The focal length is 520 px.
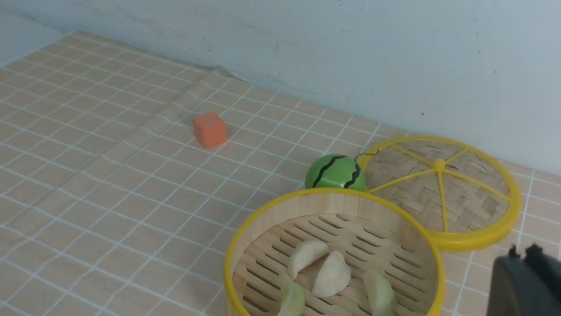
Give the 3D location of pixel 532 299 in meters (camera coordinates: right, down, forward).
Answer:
(0.044, 0.025, 0.087)

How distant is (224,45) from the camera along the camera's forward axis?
0.947m

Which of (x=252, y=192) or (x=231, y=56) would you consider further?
(x=231, y=56)

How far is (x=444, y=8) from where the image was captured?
0.685 m

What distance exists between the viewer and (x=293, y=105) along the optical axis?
0.893 metres

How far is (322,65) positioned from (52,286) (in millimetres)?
505

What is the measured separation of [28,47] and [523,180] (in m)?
0.976

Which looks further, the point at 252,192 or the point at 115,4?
the point at 115,4

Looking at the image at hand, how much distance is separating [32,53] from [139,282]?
67.7cm

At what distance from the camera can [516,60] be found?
67.0cm

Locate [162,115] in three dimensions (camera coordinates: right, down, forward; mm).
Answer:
(-194, -70, 877)

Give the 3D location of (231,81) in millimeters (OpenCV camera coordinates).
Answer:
(-90, -140, 967)

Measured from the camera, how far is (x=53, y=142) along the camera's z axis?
0.826 meters

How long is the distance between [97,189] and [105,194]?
19mm

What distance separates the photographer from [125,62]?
103.7 cm

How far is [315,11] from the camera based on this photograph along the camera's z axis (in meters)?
0.800

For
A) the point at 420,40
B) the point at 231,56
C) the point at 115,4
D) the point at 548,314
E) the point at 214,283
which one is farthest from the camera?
the point at 115,4

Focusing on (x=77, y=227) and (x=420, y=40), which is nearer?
(x=77, y=227)

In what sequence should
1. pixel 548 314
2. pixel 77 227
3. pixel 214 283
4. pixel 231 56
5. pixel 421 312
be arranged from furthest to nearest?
pixel 231 56 > pixel 77 227 > pixel 214 283 > pixel 421 312 > pixel 548 314

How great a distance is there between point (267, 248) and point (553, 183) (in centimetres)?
42.8

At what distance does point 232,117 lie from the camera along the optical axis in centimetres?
86.8

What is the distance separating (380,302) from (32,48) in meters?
0.919

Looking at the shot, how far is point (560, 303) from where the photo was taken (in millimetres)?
86
